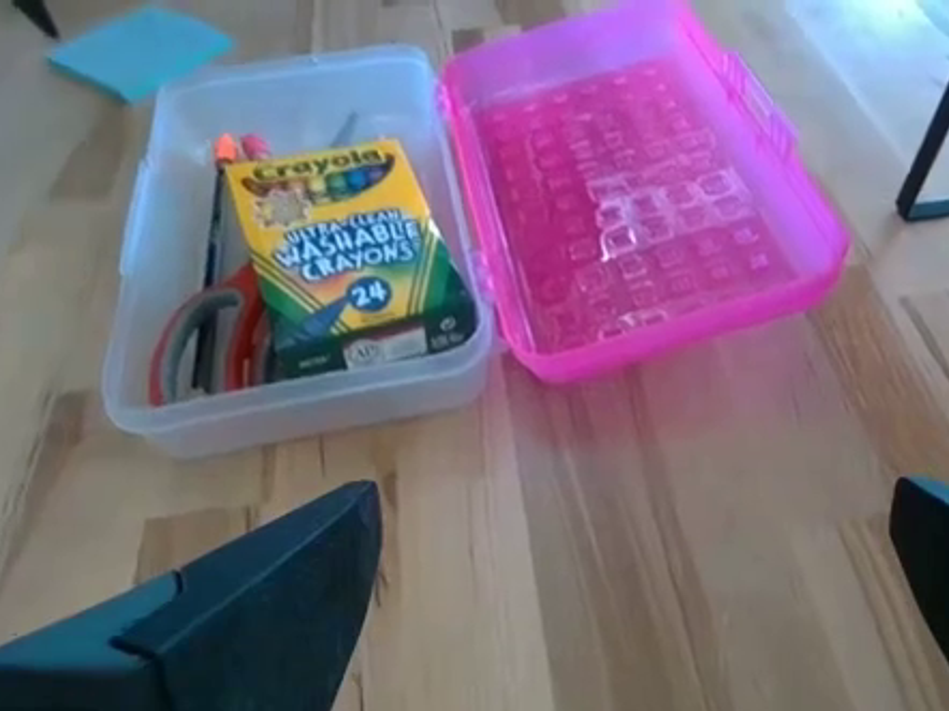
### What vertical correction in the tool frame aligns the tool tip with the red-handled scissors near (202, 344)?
down: 0.024m

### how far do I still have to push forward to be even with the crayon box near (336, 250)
0.166m

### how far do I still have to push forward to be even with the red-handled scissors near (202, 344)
0.167m

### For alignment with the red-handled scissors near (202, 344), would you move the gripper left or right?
left

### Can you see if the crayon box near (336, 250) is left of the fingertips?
yep

